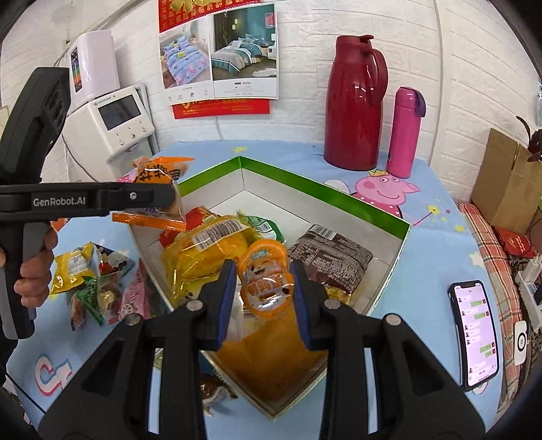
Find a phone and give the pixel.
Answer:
(474, 328)

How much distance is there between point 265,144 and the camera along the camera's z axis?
574 mm

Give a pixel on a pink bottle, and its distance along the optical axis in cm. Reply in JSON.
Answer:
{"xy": [404, 131], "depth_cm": 32.7}

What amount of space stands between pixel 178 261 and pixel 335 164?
15.34 inches

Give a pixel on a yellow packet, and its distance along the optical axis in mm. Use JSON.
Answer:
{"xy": [207, 250], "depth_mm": 178}

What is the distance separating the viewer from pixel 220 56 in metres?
0.453

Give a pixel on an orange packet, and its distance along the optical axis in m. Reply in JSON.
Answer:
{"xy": [271, 355], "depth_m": 0.114}

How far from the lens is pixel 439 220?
0.261 meters

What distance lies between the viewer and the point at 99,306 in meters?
0.164

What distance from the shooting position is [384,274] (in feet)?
0.652

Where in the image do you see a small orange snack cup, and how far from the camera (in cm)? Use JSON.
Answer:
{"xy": [266, 280], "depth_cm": 11.0}

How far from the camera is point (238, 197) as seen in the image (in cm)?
36.1

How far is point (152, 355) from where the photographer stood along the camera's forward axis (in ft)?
0.197

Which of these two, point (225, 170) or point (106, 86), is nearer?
point (225, 170)

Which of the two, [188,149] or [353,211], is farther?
[188,149]

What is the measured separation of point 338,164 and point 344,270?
314 millimetres

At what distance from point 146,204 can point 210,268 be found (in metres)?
0.081

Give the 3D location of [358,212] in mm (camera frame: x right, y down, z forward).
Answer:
(110, 0, 219)

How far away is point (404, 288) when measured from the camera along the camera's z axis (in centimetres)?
18.7

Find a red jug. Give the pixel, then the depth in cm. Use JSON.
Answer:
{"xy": [355, 101], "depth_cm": 34.4}

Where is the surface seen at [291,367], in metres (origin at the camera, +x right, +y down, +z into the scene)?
(0.020, 0.104, 0.110)

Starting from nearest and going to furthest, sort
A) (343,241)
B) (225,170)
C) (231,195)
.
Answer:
(343,241) → (225,170) → (231,195)

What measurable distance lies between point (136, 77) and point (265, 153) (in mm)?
630
